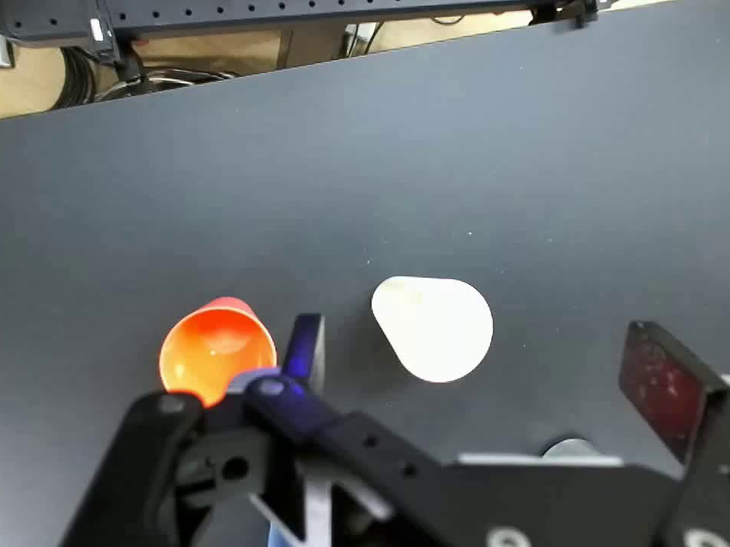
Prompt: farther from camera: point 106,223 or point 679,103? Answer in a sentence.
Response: The farther one is point 679,103.

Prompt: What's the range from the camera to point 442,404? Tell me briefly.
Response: Close to 64.8 centimeters.

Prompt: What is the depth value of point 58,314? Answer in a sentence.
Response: It's 55.4 centimeters away.

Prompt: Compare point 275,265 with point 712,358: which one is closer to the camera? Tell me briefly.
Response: Point 275,265.

